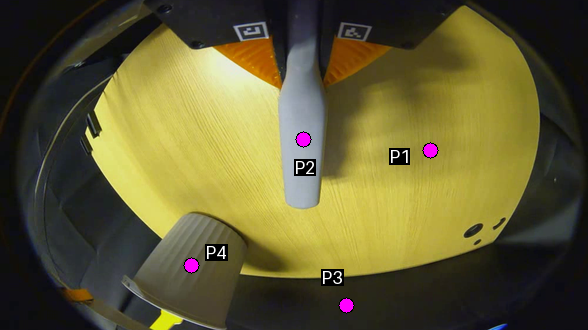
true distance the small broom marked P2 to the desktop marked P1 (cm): 17.0
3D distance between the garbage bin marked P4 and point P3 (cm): 35.0
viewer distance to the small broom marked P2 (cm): 13.8
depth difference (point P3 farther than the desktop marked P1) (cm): 11.7
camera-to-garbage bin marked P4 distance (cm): 24.4
